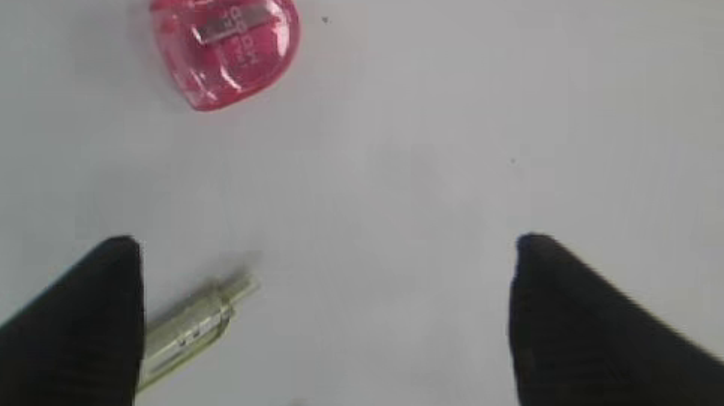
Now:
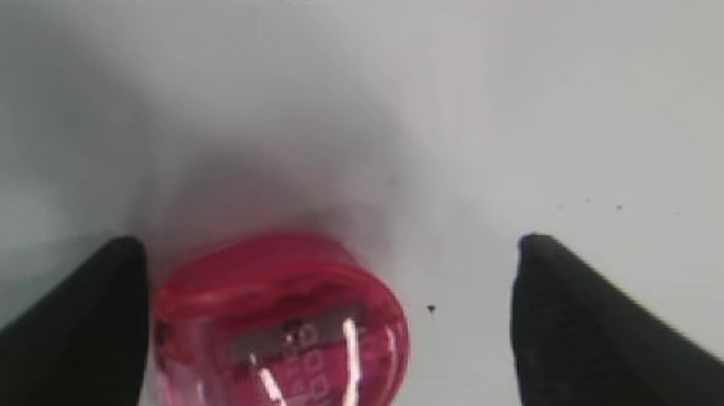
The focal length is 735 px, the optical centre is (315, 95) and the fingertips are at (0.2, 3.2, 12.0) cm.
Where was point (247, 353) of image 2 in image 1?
[205, 26]
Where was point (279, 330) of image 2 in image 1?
[220, 13]
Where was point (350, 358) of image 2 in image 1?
[263, 30]
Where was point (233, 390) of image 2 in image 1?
[199, 48]
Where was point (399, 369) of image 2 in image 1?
[294, 37]
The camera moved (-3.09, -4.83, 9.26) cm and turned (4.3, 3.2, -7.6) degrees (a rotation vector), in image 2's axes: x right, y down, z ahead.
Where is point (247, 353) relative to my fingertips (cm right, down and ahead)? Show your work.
Same point in image 1: (205, 26)
Lens distortion: small
Corrected for the turn = (205, 26) rotated by (-4.3, -3.2, 7.6) degrees = (170, 64)
Shift in y = 64 - 353 = -289 px
Pixels from centre = 64 - 95 = -31 px
Depth = (focal length * move down - pixels from centre * move ahead) / shift = (735 * (-4.83) - (-31) * 9.26) / (-289) = (-3550.05 - (-287.06)) / (-289) = -3262.99 / (-289) = 11.3 cm
Right of the camera = (x - centre x) * depth / focal length = (247 - 315) * 11.3 / 735 = -1.0 cm
Down from the camera = (y - centre y) * depth / focal length = (353 - 95) * 11.3 / 735 = 4.0 cm
Offset = (right, down, depth) - fingertips = (-1.0, 4.0, 11.3) - (0.2, 3.2, 12.0) = (-1.2, 0.8, -0.7) cm
Would the fingertips close on that exact spot? yes
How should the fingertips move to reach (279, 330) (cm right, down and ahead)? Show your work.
Same point in image 1: (220, 13)
Lens distortion: small
Corrected for the turn = (220, 13) rotated by (-4.3, -3.2, 7.6) degrees = (187, 53)
Shift in y = 53 - 330 = -277 px
Pixels from centre = 53 - 95 = -42 px
Depth = (focal length * move down - pixels from centre * move ahead) / shift = (735 * (-4.83) - (-42) * 9.26) / (-277) = (-3550.05 - (-388.92)) / (-277) = -3161.13 / (-277) = 11.4 cm
Right of the camera = (x - centre x) * depth / focal length = (279 - 315) * 11.4 / 735 = -0.6 cm
Down from the camera = (y - centre y) * depth / focal length = (330 - 95) * 11.4 / 735 = 3.6 cm
Offset = (right, down, depth) - fingertips = (-0.6, 3.6, 11.4) - (0.2, 3.2, 12.0) = (-0.8, 0.4, -0.6) cm
Would the fingertips close on that exact spot? yes
